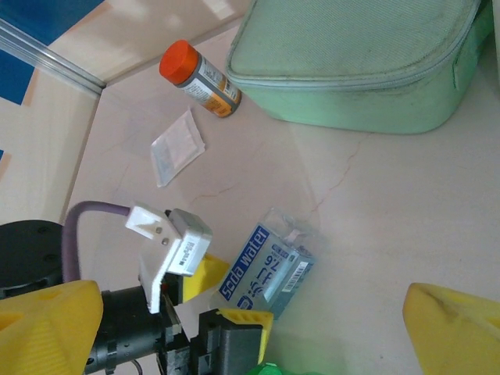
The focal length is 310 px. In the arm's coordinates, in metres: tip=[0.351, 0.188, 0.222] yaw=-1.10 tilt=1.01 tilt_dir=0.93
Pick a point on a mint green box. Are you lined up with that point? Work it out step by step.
Mint green box: pixel (367, 66)
Spot straight below the gripper: (396, 308)
Error right in the picture ~ 0.025 m (as if seen from straight overhead; perspective puts the point's pixel left of the landing spot)
Error up in the picture ~ 0.168 m
Picture right, in the arm's axes = (cos(yaw), sin(yaw)) = (cos(-1.10), sin(-1.10)) = (0.454, -0.891)
Picture up, in the arm's axes = (-sin(yaw), cos(yaw)) = (0.891, 0.454)
Move = error right * picture right + error up * picture up = 0.025 * (0.454, -0.891) + 0.168 * (0.891, 0.454) = (0.161, 0.054) m
Goal = tip + move = (0.351, 0.188) + (0.161, 0.054) = (0.512, 0.242) m
Distance to move = sqrt(0.161**2 + 0.054**2) = 0.170 m
Lined up (within 0.02 m)? 0.170 >= 0.02, so no
